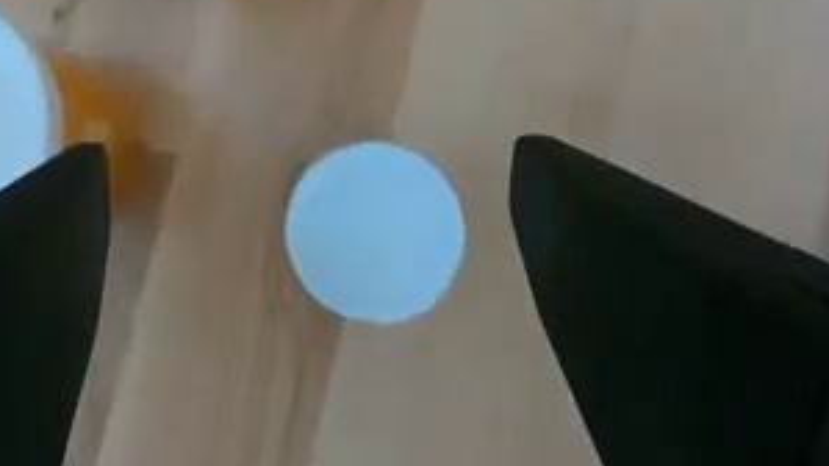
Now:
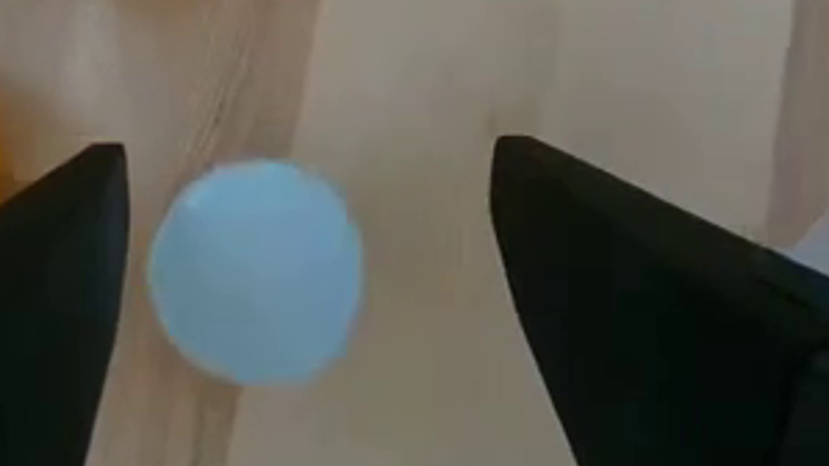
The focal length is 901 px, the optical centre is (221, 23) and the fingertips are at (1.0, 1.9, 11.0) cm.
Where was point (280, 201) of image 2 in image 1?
[390, 177]
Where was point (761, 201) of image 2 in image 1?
[819, 197]
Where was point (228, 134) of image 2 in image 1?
[336, 117]
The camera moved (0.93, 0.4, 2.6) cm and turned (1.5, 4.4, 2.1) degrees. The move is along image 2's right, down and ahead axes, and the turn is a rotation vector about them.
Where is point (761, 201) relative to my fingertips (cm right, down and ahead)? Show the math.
Match in image 1: (819, 197)
Lens distortion: small, but the parallax is too slight for a reliable depth
Depth: about 16.3 cm
Right of the camera = (x - centre x) * depth / focal length = (761 - 221) * 16.3 / 901 = 9.8 cm
Down from the camera = (y - centre y) * depth / focal length = (201 - 23) * 16.3 / 901 = 3.2 cm
From the fingertips = (right, down, depth) - fingertips = (9.8, 3.2, 16.3) - (1.0, 1.9, 11.0) = (8.8, 1.3, 5.3) cm
Between the fingers? no
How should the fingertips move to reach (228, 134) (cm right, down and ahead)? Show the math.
Match in image 1: (336, 117)
Lens distortion: small
Corrected for the turn = (336, 117) rotated by (-1.5, -4.4, -2.1) degrees = (270, 137)
Parallax in x = 270 - 228 = 42 px
Pixels from centre = 270 - 221 = 49 px
Depth = (focal length * move right - pixels from centre * move ahead) / parallax = (901 * 0.93 - 49 * 2.6) / 42 = (837.93 - 127.4) / 42 = 710.53 / 42 = 16.9 cm
Right of the camera = (x - centre x) * depth / focal length = (228 - 221) * 16.9 / 901 = 0.1 cm
Down from the camera = (y - centre y) * depth / focal length = (134 - 23) * 16.9 / 901 = 2.1 cm
From the fingertips = (right, down, depth) - fingertips = (0.1, 2.1, 16.9) - (1.0, 1.9, 11.0) = (-0.9, 0.2, 5.9) cm
Between the fingers? no
